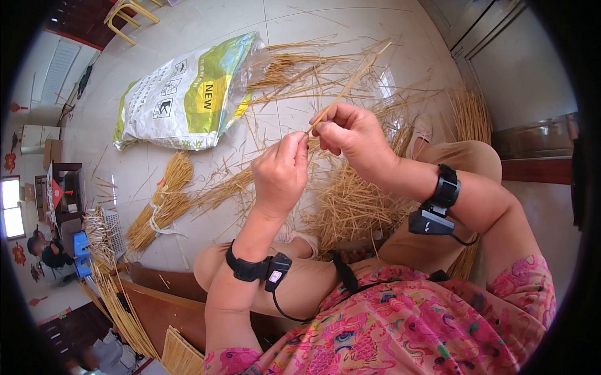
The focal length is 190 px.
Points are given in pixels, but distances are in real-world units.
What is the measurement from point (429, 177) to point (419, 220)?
0.189ft

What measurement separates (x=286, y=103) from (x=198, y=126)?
1.188 ft

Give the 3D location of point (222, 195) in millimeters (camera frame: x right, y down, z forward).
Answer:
(-293, 53, 759)

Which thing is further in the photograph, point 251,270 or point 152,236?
point 152,236

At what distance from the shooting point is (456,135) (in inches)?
21.60

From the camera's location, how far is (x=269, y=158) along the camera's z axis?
23.8cm

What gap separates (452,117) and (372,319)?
2.591 ft

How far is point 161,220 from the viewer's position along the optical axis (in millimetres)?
741

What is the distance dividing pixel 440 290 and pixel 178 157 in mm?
921

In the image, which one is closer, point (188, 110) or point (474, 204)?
point (474, 204)

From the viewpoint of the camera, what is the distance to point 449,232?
197mm

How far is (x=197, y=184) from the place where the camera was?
0.79 meters

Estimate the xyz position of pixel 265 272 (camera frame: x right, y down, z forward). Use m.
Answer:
(-0.045, 0.146, 0.286)

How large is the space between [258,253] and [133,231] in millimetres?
1076

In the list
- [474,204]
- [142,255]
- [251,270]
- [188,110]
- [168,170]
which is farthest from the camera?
[142,255]

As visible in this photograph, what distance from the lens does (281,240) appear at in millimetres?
671

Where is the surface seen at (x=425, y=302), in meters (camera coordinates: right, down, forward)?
(0.169, 0.154, 0.165)

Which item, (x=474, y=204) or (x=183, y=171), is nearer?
(x=474, y=204)

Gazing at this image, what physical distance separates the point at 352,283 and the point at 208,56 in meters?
0.93

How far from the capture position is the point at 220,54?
2.013 ft

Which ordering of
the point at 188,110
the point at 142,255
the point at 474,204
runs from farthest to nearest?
the point at 142,255 > the point at 188,110 > the point at 474,204

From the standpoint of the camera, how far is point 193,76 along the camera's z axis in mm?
682

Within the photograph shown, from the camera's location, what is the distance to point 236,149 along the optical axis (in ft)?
2.46
